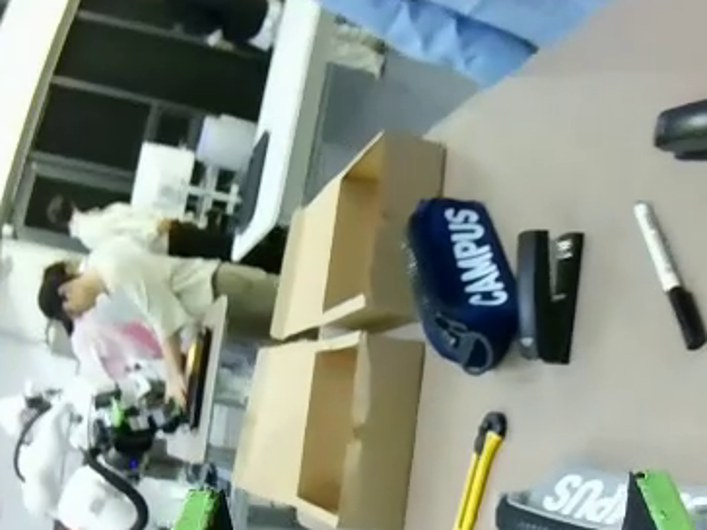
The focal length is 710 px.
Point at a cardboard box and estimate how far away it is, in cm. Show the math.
Position in the image: (342, 272)
Opposite edges: (340, 324), (381, 134)
Apparent size = √((381 - 340)² + (324 - 134)²) = 194 px
Actual size ≈ 26.1 cm
Depth = focal length · actual size / apparent size = 710 · 26.1 / 194 = 95.5 cm
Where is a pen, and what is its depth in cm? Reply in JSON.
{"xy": [688, 317], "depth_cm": 47.0}
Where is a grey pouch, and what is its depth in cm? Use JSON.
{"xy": [564, 521], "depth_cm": 45.7}
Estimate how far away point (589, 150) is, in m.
0.625
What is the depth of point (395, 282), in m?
0.873
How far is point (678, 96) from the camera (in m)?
0.517
